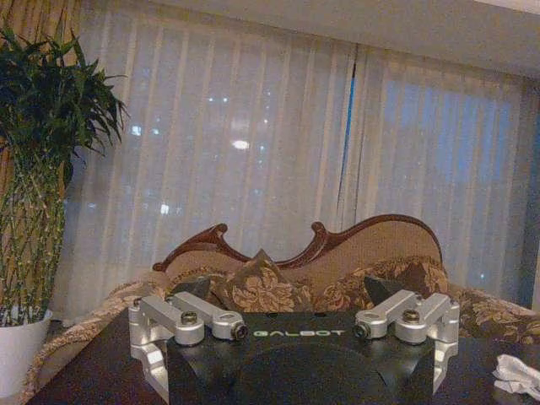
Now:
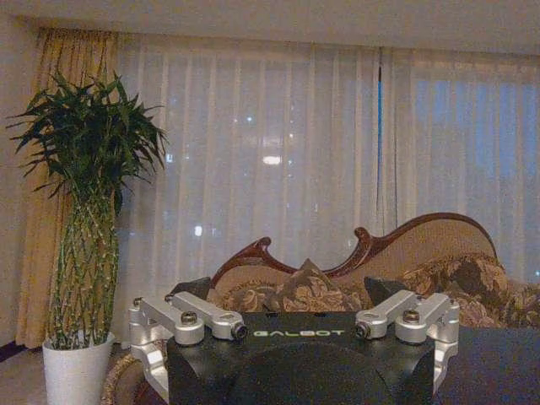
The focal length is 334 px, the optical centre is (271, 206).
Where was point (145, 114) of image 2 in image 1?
[105, 82]
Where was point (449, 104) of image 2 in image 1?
[416, 109]
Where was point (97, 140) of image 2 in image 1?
[47, 104]
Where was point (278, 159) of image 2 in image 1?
[244, 145]
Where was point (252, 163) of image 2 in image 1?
[217, 145]
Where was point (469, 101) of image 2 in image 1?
[435, 109]
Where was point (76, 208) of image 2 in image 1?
[18, 176]
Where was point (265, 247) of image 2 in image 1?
[221, 234]
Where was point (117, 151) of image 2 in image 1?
[70, 119]
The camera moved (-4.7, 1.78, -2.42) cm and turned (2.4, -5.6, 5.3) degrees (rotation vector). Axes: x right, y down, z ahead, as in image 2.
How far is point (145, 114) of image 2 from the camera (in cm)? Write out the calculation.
In image 1: (105, 82)
Lens distortion: small
With the camera's turn undone = (105, 82) rotated by (-2.4, 5.6, -5.3) degrees = (136, 116)
Parallax in x = 136 - 145 = -9 px, too small to triangulate
Estimated depth ≈ 252.6 cm
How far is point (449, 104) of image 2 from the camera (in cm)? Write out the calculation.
In image 1: (416, 109)
Lens distortion: small
With the camera's turn undone = (416, 109) rotated by (-2.4, 5.6, -5.3) degrees = (445, 105)
Parallax in x = 445 - 449 = -4 px, too small to triangulate
Estimated depth ≈ 267.0 cm
